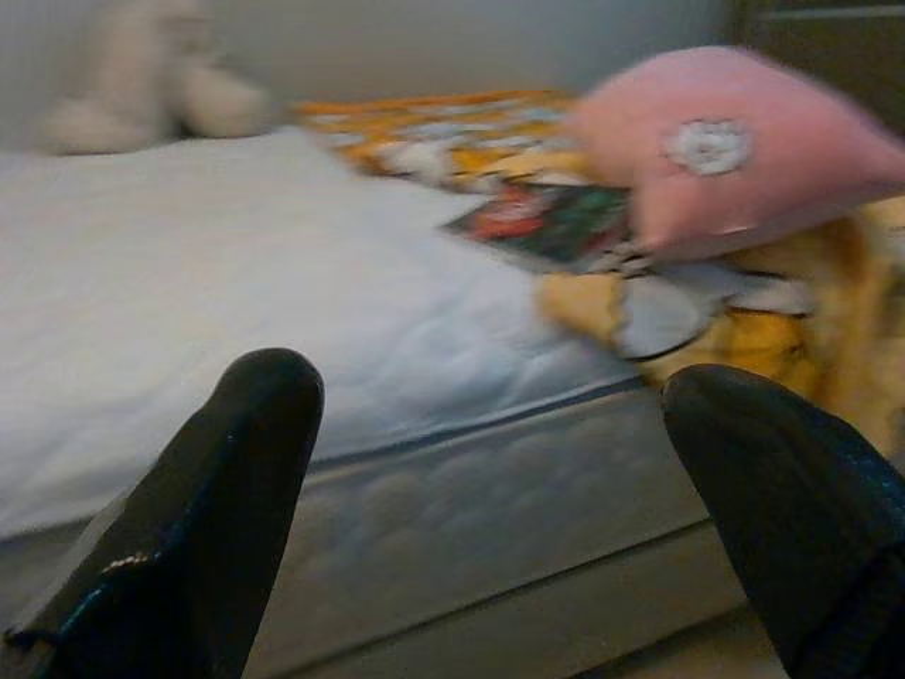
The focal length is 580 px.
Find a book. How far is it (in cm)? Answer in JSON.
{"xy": [547, 227], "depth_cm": 57.5}
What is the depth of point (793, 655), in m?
0.070
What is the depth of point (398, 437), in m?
0.441
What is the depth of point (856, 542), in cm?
6.0
